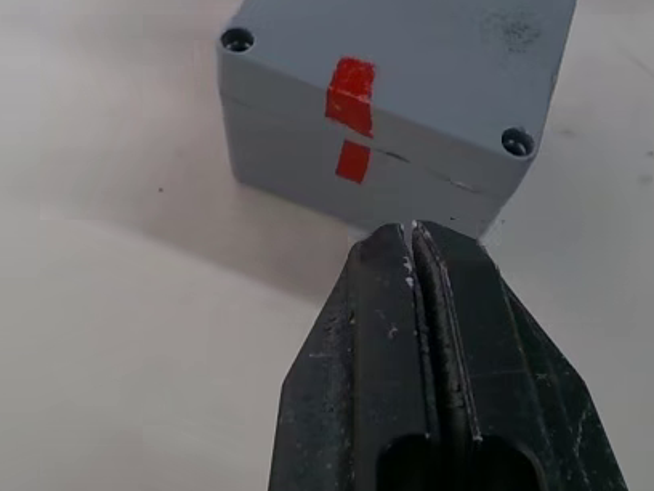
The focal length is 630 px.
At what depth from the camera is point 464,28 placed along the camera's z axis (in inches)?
5.87

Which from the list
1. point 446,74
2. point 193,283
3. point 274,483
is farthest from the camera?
point 193,283

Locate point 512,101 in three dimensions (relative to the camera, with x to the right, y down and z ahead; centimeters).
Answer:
(4.2, -3.3, 14.0)

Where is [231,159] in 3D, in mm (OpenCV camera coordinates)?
(-27, -24, 178)

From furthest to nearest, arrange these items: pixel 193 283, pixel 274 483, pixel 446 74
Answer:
1. pixel 193 283
2. pixel 446 74
3. pixel 274 483

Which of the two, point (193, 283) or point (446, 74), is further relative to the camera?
point (193, 283)

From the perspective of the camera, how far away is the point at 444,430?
0.064 meters

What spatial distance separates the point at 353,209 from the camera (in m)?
0.176

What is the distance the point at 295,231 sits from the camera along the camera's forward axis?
0.596 feet

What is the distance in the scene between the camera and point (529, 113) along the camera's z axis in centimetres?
14.0

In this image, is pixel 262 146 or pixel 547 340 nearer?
pixel 547 340

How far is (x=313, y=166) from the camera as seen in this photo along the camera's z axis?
0.541 ft

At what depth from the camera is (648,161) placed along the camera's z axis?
0.204 m

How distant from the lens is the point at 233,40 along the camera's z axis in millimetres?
145

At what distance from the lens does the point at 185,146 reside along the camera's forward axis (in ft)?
0.622

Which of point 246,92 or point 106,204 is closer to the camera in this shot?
point 246,92

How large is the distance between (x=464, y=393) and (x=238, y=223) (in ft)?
0.412

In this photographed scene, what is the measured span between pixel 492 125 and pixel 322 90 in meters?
0.038

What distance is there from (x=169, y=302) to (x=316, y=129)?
6.0 centimetres

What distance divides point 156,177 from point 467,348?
137 mm

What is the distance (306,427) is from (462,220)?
0.357 feet

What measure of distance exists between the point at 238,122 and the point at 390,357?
0.351 feet

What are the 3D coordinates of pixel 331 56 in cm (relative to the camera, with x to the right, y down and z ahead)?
(0.1, -4.3, 14.1)
